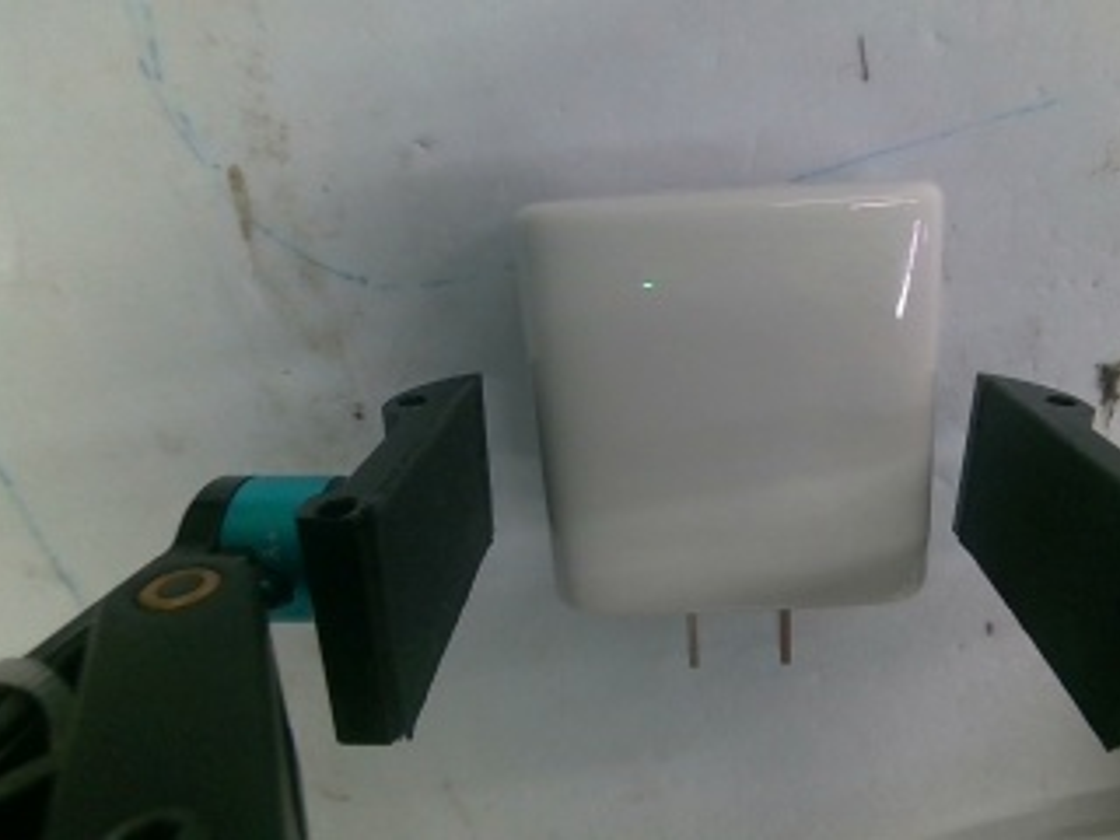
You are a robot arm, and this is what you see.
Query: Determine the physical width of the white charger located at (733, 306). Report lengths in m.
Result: Best guess: 0.04 metres.
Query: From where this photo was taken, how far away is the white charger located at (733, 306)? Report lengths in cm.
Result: It's about 8 centimetres away.
